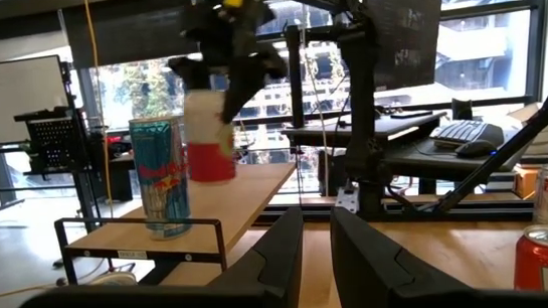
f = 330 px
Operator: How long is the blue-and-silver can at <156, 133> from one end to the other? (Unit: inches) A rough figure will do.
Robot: 5
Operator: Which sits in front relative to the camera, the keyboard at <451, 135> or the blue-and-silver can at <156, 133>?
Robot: blue-and-silver can
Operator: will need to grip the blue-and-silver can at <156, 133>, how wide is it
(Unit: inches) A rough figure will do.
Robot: 2
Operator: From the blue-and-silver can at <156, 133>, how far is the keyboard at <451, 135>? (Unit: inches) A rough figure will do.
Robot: 40
